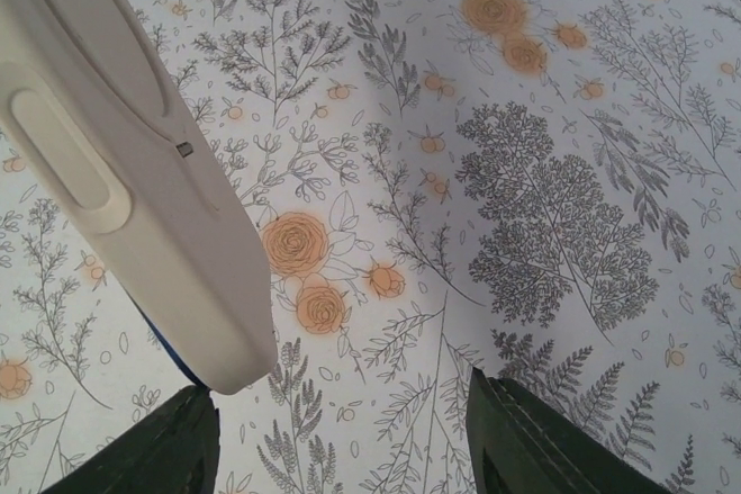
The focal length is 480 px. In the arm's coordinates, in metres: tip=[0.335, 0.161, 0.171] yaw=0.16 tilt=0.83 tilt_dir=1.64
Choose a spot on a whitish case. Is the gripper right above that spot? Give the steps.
Whitish case: pixel (32, 24)
Spot straight below the gripper: (328, 422)
Error right in the image: about -0.050 m
Error up in the image: about 0.050 m
Image right, in the arm's axes = (cos(yaw), sin(yaw)) = (cos(0.16), sin(0.16)) = (0.987, 0.159)
Image up, in the arm's axes = (-sin(yaw), cos(yaw)) = (-0.159, 0.987)
Move = error right * image right + error up * image up = -0.050 * (0.987, 0.159) + 0.050 * (-0.159, 0.987) = (-0.057, 0.041) m
New position = tip + move = (0.335, 0.161) + (-0.057, 0.041) = (0.278, 0.202) m
Distance to move = sqrt((-0.057)^2 + 0.041^2) = 0.070 m
Lined up (within 0.02 m)? 0.070 >= 0.02, so no
